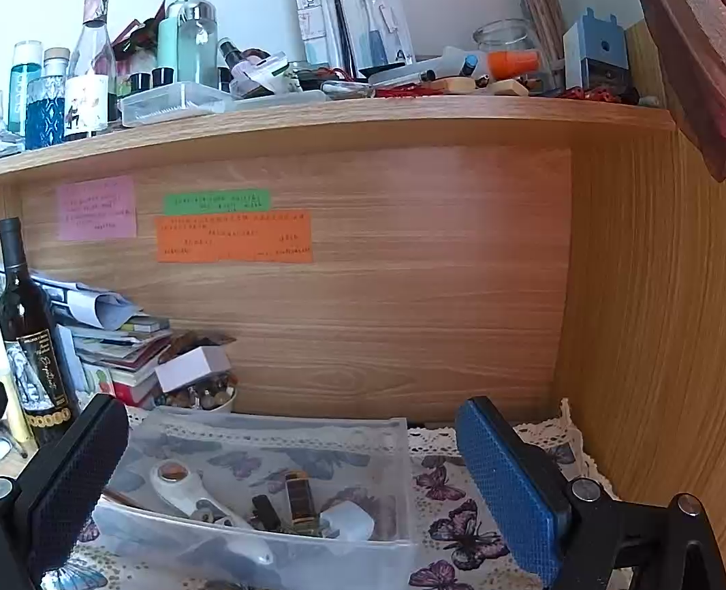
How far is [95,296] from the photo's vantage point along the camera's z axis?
398 mm

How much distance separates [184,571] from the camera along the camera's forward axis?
0.855ft

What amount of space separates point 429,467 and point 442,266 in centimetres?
22.5

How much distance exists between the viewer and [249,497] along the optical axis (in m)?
0.367

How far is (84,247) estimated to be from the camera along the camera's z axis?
1.647 ft

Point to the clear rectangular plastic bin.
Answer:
(274, 552)

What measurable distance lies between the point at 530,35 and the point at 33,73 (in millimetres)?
571

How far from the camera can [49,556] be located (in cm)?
5.1

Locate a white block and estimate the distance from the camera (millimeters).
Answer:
(351,520), 302 millimeters

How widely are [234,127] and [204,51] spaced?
170mm

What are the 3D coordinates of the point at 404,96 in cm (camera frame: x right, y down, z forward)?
(3.0, -12.4, 24.4)

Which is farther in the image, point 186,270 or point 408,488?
point 186,270

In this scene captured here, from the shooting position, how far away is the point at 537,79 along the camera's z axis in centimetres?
25.1

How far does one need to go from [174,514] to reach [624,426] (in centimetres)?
41.9

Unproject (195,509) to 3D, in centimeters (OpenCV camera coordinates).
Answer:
(-13.8, 18.9, 31.2)

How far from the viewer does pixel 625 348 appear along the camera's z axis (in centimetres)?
32.8

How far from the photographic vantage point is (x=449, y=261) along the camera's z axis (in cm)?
48.3

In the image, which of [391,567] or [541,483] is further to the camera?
[391,567]

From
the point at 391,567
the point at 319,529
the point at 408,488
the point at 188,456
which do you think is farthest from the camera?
the point at 188,456
